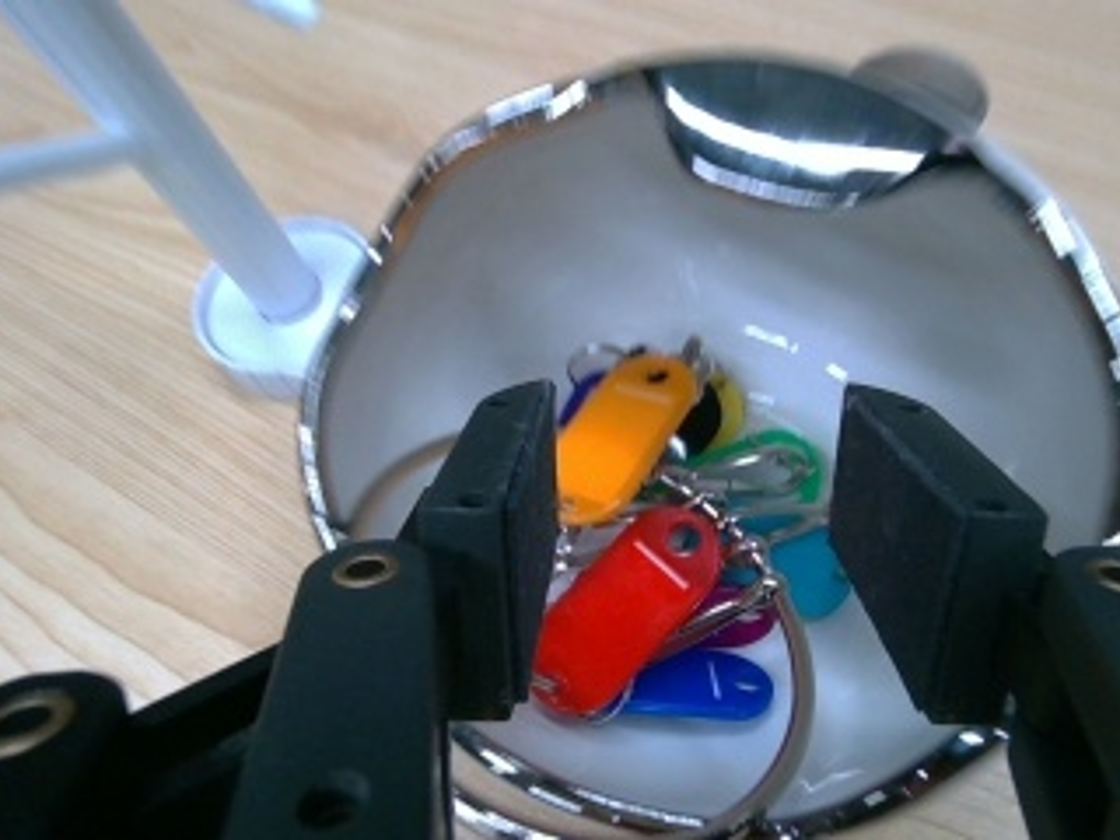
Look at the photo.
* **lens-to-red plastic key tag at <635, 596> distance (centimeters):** 14.9
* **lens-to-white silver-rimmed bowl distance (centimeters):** 16.4
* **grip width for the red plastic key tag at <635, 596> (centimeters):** 2.0
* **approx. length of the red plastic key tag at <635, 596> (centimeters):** 4.7
